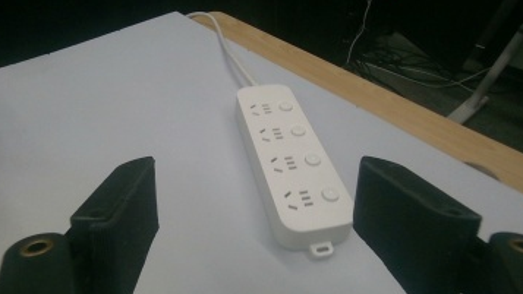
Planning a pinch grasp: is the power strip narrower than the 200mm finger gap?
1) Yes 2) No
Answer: 1)
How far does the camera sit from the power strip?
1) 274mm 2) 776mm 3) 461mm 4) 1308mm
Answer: 1)
